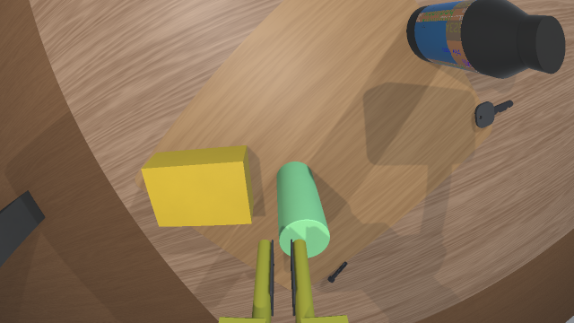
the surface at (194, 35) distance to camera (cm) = 19.9
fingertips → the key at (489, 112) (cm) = 24.6
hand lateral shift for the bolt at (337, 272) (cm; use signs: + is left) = -6.3
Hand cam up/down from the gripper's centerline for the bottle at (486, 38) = up
